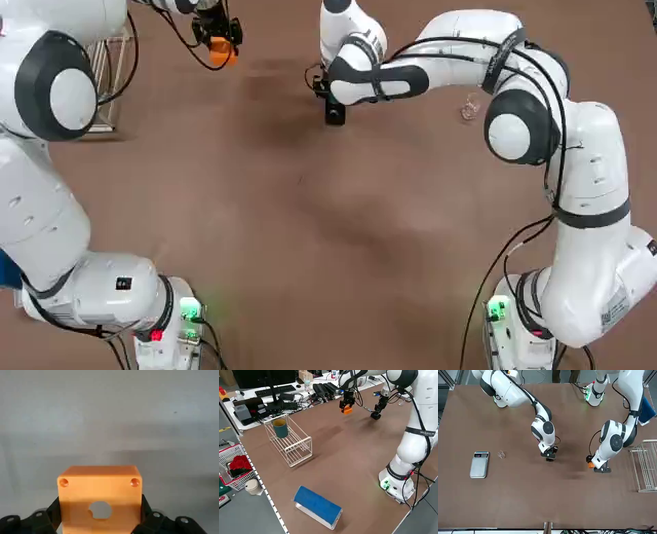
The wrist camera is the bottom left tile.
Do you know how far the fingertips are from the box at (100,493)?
Approx. 4.0 centimetres

